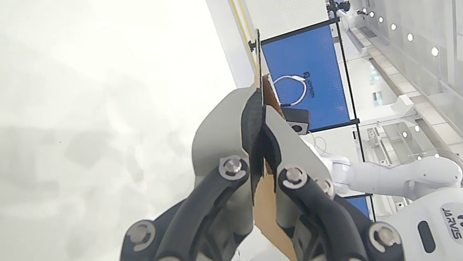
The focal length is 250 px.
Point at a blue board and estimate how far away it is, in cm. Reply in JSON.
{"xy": [306, 56], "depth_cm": 328.1}
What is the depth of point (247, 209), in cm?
9.3
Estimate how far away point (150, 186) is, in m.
0.416
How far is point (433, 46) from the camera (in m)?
6.149
